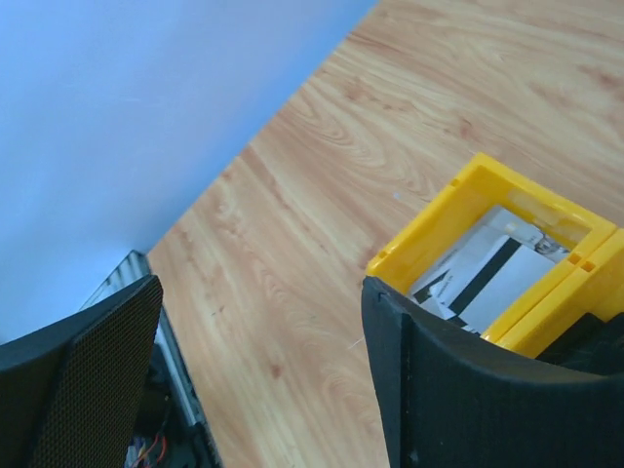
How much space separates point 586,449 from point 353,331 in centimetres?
41.4

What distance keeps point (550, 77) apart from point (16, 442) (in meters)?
0.53

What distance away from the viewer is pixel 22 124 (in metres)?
0.53

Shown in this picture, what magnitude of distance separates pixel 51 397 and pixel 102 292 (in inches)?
29.36

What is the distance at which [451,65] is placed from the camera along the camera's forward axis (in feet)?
1.74

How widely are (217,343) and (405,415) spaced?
482 mm

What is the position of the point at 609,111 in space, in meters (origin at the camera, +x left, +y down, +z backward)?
(-0.277, -0.114, -0.411)

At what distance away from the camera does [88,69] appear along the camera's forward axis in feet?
1.76

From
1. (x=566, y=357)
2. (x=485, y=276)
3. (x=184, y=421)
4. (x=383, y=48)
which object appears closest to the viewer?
(x=566, y=357)

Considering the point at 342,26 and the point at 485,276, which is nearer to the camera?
the point at 485,276

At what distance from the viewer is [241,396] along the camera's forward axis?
0.50 m

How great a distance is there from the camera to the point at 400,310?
0.11 m

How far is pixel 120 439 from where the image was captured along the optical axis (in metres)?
0.11

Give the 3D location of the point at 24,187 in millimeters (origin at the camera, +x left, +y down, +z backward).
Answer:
(423, -68, -580)

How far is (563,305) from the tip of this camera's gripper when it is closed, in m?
0.25

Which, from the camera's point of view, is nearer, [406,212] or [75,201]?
[406,212]

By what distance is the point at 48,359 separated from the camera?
2.88 inches

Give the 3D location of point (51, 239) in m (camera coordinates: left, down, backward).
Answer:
(0.426, 0.009, -0.649)

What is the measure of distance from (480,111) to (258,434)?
17.21 inches

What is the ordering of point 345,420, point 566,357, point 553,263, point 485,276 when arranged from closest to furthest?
point 566,357 < point 553,263 < point 485,276 < point 345,420

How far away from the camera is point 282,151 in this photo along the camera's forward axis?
0.64 metres

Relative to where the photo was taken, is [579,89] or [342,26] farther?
[342,26]

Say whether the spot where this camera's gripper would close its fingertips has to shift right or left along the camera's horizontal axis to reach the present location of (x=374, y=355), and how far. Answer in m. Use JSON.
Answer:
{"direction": "right", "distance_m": 0.037}

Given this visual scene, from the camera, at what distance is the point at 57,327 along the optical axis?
0.09m

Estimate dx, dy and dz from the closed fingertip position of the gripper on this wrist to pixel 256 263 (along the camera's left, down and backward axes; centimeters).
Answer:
(5.8, 2.2, -42.0)

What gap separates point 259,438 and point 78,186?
45.6 centimetres

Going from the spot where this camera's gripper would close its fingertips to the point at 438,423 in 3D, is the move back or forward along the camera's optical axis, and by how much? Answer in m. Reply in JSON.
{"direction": "back", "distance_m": 0.068}
